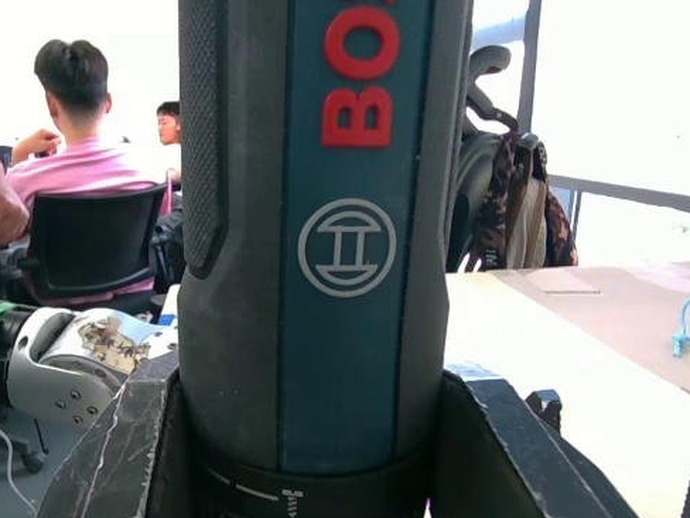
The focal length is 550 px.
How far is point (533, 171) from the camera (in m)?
0.968
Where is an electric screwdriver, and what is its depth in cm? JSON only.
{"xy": [318, 150], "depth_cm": 6.1}
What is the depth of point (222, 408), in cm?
7.3
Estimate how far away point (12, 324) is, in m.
0.296
